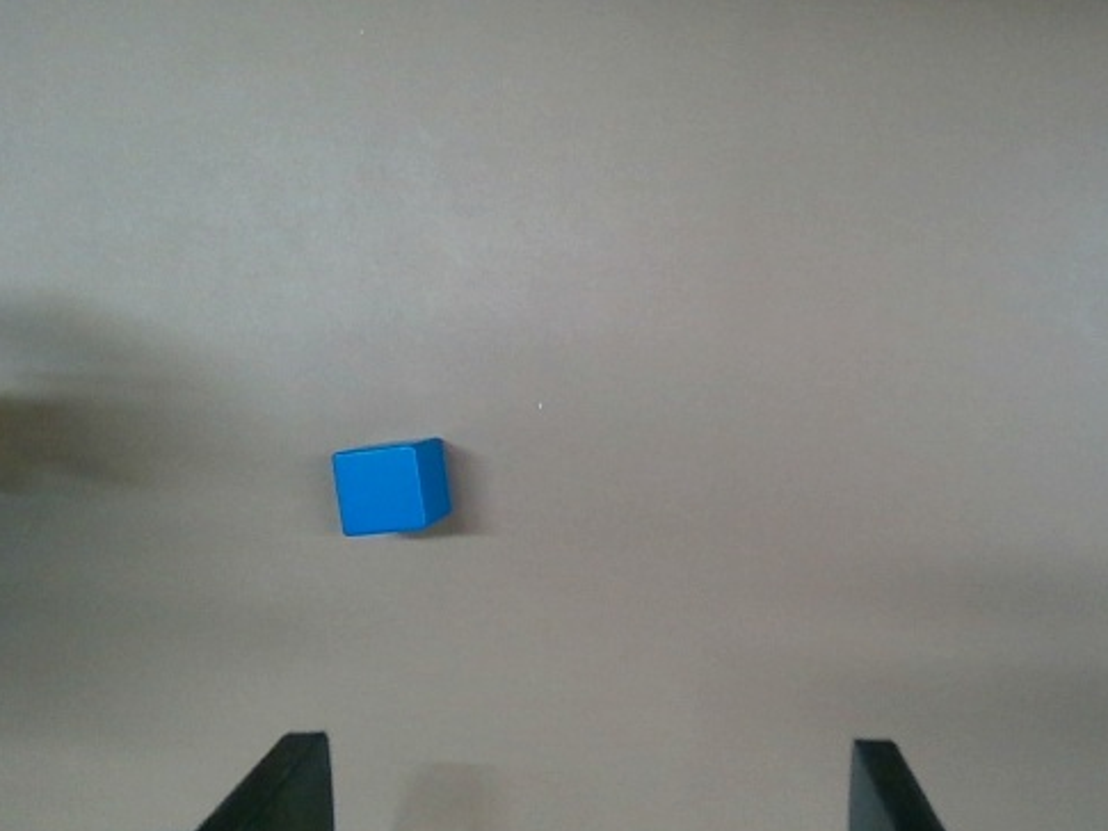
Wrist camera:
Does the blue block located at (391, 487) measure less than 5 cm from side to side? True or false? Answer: False
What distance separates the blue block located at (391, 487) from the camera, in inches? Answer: Its depth is about 19.6 in.
